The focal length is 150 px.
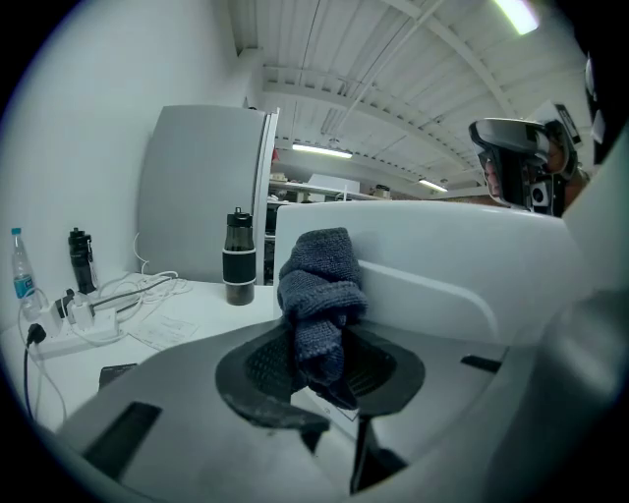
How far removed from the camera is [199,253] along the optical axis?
50.7 cm

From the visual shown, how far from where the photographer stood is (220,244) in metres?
0.536

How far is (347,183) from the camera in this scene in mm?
3831

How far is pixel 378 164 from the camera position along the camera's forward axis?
3408 mm

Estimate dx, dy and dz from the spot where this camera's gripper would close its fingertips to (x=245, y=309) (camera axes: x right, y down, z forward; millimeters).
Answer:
(-199, 125, 259)

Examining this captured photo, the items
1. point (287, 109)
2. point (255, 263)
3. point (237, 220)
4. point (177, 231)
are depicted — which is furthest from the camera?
point (287, 109)

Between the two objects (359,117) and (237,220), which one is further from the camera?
(359,117)

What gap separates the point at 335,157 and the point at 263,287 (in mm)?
3870

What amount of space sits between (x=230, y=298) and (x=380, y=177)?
176.35 inches

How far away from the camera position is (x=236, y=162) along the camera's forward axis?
19.95 inches

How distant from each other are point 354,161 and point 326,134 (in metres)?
1.076

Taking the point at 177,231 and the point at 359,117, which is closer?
the point at 177,231

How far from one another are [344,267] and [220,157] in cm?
65.7

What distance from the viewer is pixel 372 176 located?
371.6 cm

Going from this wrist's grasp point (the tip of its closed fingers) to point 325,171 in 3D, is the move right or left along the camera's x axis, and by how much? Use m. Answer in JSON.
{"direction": "right", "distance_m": 0.268}

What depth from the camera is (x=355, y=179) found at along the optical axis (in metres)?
3.718

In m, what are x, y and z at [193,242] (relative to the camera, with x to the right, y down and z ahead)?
(-0.480, -0.013, 0.492)

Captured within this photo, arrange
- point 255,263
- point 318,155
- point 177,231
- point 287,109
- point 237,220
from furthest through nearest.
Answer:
point 318,155 → point 287,109 → point 177,231 → point 255,263 → point 237,220

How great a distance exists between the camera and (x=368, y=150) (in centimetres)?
301.6

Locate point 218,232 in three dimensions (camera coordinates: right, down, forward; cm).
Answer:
(-37.9, -5.2, 52.6)

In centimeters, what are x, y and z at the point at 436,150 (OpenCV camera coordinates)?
(228.7, -177.9, 202.8)

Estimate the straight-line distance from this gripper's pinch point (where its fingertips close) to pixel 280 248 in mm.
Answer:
109

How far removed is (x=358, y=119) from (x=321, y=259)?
2969 millimetres

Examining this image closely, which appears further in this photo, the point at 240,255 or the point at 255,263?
the point at 255,263

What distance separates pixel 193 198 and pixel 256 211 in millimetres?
259

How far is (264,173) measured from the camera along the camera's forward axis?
0.554 meters

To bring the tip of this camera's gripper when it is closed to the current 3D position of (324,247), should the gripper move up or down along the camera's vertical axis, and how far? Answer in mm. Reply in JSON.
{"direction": "up", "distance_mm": 52}
